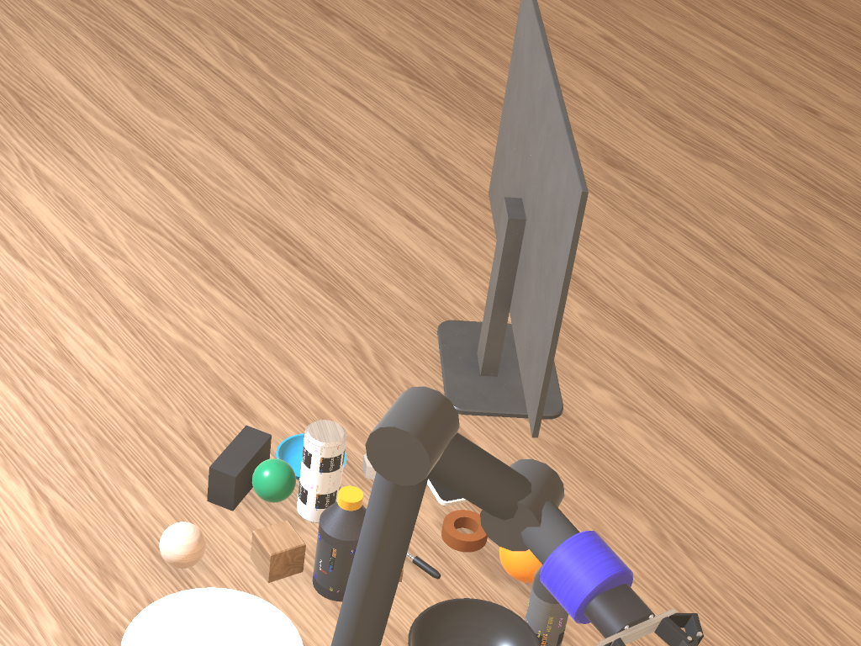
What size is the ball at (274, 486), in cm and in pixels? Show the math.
Actual size ≈ 5.6 cm
Edge pixels: (274, 458), (274, 502)
Size in pixels = 502 − 458 = 44 px
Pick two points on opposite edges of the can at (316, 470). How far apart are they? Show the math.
Actual size ≈ 5.1 cm
Edge pixels: (301, 469), (341, 473)
Size in pixels = √((341 − 301)² + (473 − 469)²) = 40 px
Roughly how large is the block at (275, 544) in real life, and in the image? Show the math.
Actual size ≈ 6.5 cm
Edge pixels: (270, 526), (286, 576)
Size in pixels = √((286 − 270)² + (576 − 526)²) = 52 px
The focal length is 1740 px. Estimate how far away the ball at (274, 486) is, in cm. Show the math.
Depth = focal length × actual size / size in pixels = 1740 × 5.6 / 44 = 221.5 cm
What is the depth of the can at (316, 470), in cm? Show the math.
Depth = focal length × actual size / size in pixels = 1740 × 5.1 / 40 = 221.8 cm
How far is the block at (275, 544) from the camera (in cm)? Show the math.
Depth = focal length × actual size / size in pixels = 1740 × 6.5 / 52 = 217.5 cm
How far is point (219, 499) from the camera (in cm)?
222.8
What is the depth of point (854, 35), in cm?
367.8
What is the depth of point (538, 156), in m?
2.311
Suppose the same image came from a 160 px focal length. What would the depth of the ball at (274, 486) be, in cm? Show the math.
Depth = focal length × actual size / size in pixels = 160 × 5.6 / 44 = 20.4 cm
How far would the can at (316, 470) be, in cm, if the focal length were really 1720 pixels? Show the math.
Depth = focal length × actual size / size in pixels = 1720 × 5.1 / 40 = 219.3 cm
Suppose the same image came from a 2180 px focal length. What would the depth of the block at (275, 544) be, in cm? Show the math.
Depth = focal length × actual size / size in pixels = 2180 × 6.5 / 52 = 272.5 cm
